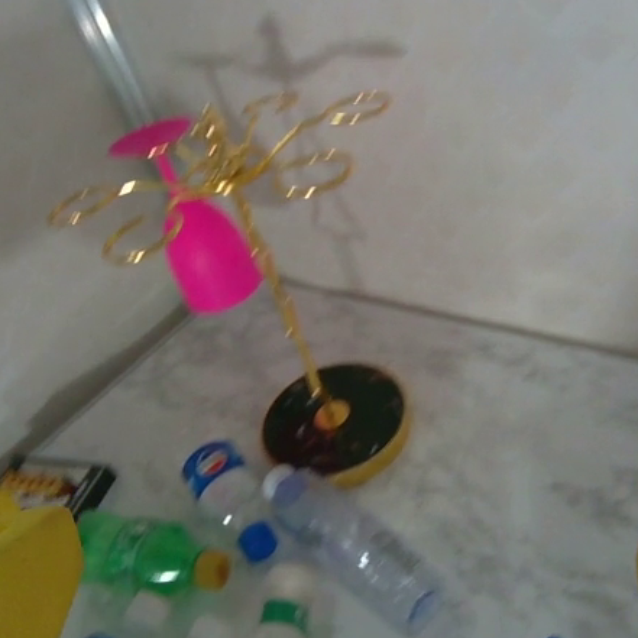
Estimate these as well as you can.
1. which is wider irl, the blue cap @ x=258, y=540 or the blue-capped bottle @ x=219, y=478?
blue-capped bottle
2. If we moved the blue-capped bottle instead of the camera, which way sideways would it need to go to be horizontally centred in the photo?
right
